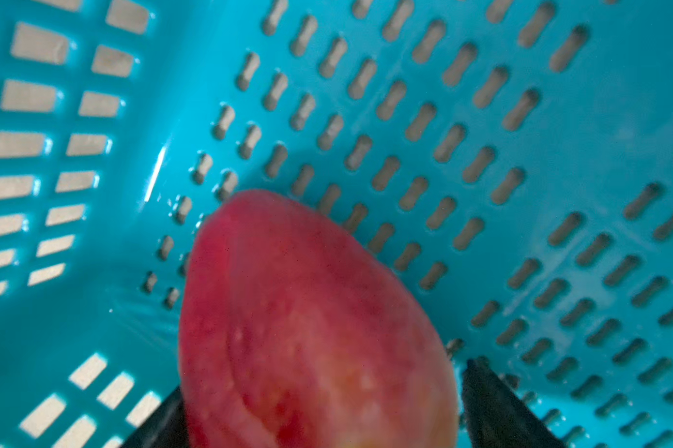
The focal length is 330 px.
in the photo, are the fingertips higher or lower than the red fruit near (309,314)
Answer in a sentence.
In the photo, the fingertips appear lower than the red fruit near (309,314).
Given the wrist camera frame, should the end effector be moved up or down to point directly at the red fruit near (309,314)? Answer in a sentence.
Judging by the wrist camera, the tool tip reaches alignment with the red fruit by moving up.
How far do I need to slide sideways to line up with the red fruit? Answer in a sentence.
Relative to the jaws, the side-to-side position of the red fruit is 0.5 cm left.
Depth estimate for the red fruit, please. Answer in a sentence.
In camera coordinates, the red fruit has a depth of 6.6 cm.
